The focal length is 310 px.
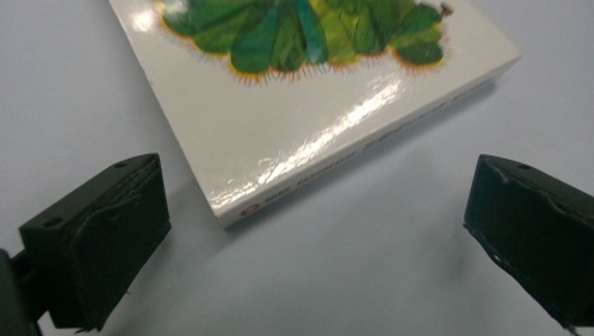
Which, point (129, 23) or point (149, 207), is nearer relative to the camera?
point (149, 207)

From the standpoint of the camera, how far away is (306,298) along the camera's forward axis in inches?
3.69

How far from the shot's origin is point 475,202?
8.1cm

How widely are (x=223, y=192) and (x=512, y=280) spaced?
0.322 ft

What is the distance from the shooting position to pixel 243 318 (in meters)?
0.091

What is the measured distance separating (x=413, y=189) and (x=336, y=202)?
29 mm

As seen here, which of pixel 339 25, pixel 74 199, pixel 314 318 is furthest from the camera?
pixel 339 25

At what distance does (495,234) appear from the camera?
0.076 m

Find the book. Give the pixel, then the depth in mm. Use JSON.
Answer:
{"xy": [308, 105], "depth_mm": 101}

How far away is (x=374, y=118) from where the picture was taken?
0.332ft

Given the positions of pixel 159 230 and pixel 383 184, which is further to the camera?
pixel 383 184

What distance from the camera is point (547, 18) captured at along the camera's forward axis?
14.9 centimetres

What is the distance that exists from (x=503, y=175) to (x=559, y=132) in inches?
3.15

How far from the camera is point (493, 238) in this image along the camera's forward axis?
76mm

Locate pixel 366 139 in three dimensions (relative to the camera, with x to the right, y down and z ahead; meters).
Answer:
(0.023, -0.010, 0.100)

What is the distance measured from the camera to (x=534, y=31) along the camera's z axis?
145 millimetres

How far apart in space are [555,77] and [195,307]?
173mm

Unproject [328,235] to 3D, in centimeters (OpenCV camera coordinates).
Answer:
(1.0, 2.3, 10.1)
